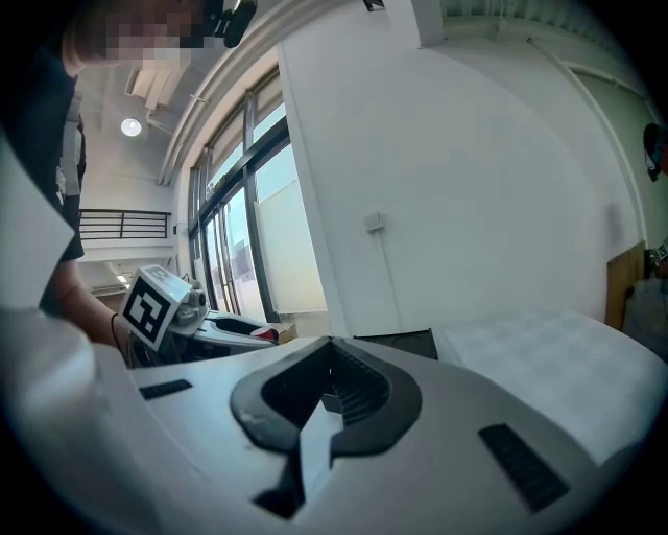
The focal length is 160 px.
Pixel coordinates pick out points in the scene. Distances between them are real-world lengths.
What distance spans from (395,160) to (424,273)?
588 millimetres

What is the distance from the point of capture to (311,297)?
1401 mm

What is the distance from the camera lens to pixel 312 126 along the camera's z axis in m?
0.918

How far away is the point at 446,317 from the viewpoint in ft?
2.076

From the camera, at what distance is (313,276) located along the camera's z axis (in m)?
1.374

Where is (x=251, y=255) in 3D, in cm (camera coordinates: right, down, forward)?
(-101.0, -9.0, 177.8)

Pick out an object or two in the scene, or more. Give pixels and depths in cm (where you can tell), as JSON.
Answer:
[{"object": "pale table", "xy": [542, 349]}, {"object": "small bottle", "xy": [262, 333], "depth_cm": 19.6}, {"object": "white wall", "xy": [469, 187], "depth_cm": 55.4}, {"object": "dark box", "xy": [402, 341], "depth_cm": 40.8}]

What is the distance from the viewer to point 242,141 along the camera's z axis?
1764 millimetres

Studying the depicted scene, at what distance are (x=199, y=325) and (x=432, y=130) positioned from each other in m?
1.112

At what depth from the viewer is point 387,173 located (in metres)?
0.727

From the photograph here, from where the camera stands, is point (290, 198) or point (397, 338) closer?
point (397, 338)

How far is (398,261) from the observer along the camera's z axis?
73.4cm

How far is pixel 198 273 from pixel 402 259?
3663 millimetres

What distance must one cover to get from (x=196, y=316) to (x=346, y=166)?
94.7 centimetres

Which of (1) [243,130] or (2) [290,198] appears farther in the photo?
(1) [243,130]

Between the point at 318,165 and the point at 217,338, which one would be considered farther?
the point at 318,165

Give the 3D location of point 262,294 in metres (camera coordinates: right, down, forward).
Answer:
(-0.802, 0.348, 1.651)

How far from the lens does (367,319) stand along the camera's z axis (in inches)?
32.03
